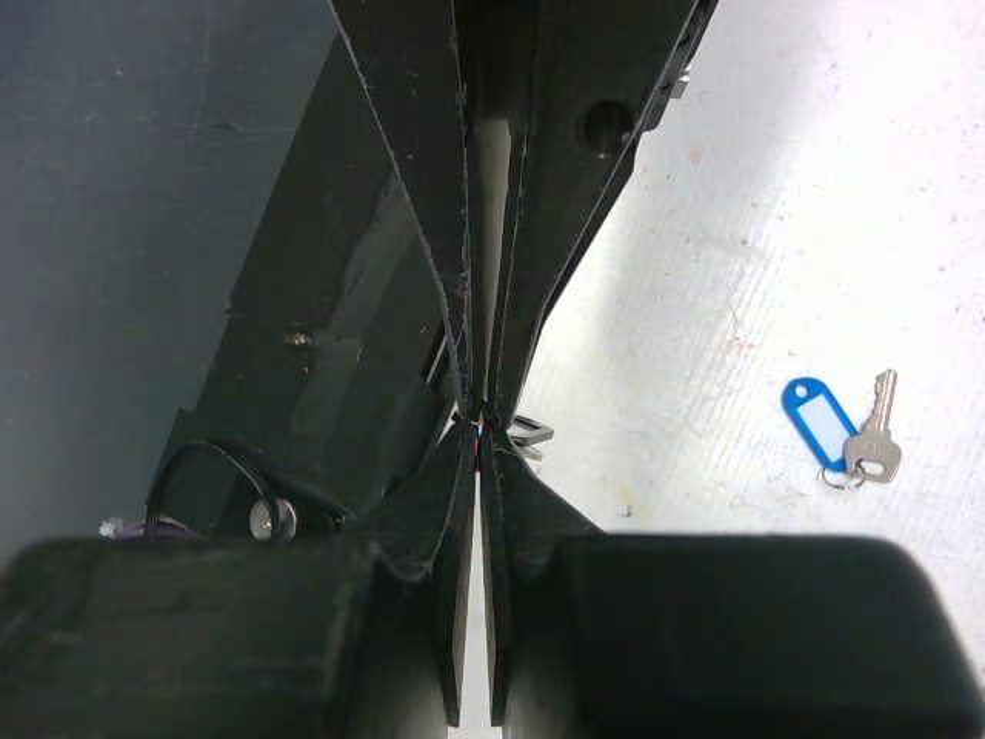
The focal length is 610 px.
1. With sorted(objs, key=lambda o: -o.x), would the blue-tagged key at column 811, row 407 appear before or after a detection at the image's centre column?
Before.
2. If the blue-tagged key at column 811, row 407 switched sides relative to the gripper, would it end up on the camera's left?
Yes.
